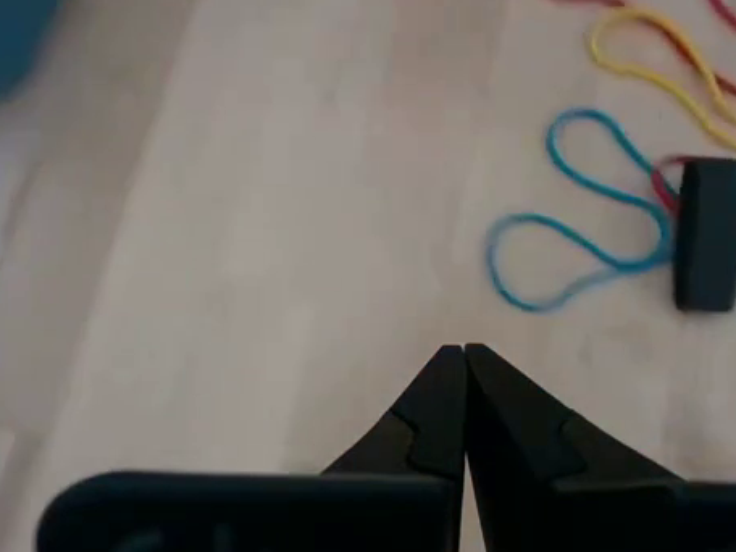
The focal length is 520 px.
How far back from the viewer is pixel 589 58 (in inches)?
8.85

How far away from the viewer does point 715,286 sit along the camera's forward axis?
189 millimetres

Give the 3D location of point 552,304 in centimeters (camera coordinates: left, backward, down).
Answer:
(-7.4, -20.6, 1.1)

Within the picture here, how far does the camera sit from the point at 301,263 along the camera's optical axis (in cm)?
22.0

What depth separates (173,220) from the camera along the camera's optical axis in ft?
0.751

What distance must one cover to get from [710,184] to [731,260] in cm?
2.9

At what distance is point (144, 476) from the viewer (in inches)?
1.43

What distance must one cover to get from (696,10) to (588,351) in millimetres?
162

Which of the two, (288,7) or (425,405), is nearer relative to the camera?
(425,405)

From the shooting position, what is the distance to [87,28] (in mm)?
252

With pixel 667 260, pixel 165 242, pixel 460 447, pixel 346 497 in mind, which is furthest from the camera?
pixel 165 242

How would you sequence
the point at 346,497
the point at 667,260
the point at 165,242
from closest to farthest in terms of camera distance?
the point at 346,497 < the point at 667,260 < the point at 165,242

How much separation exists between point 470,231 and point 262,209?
89mm

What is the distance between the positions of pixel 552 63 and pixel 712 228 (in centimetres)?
9.8

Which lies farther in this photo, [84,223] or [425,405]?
[84,223]

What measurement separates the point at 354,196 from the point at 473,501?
13.1 cm

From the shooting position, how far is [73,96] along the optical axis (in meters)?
0.245

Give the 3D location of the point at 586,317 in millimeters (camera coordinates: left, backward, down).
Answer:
(-87, -204, 17)

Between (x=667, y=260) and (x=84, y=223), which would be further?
(x=84, y=223)

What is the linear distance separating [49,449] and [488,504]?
0.659 feet

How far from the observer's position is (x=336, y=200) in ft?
0.733

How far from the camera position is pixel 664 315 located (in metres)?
0.201

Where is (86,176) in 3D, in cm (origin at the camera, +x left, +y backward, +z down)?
(12.4, -23.7, -4.4)
